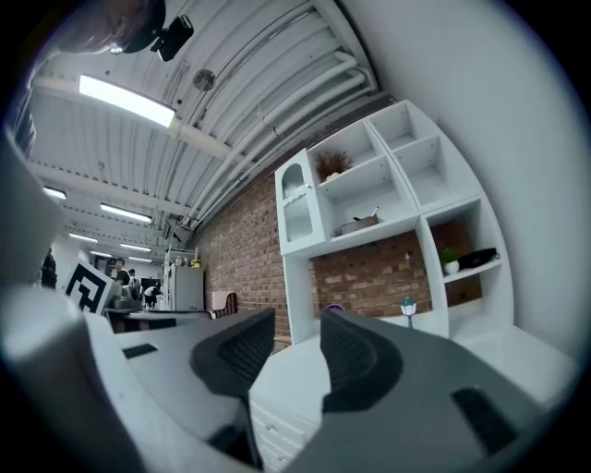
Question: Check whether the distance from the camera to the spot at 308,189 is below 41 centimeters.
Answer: No.

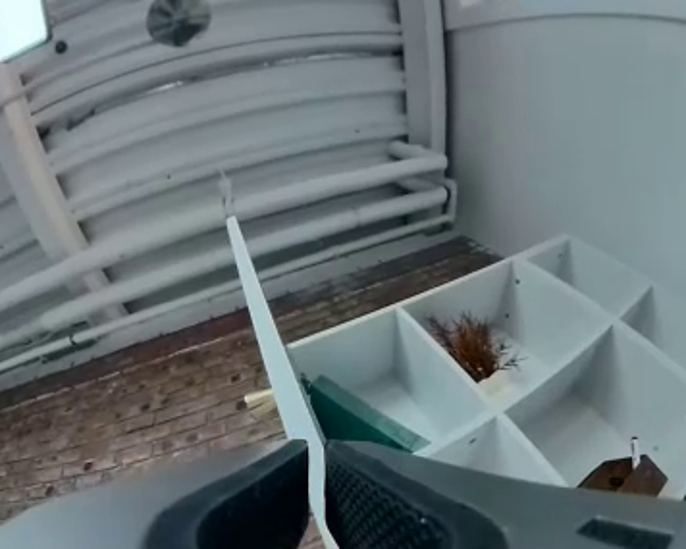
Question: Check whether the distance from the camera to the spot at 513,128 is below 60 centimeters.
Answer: No.

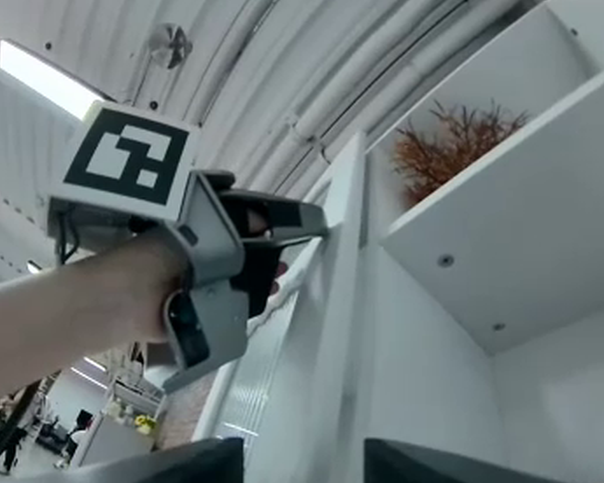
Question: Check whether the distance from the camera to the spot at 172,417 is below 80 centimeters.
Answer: No.

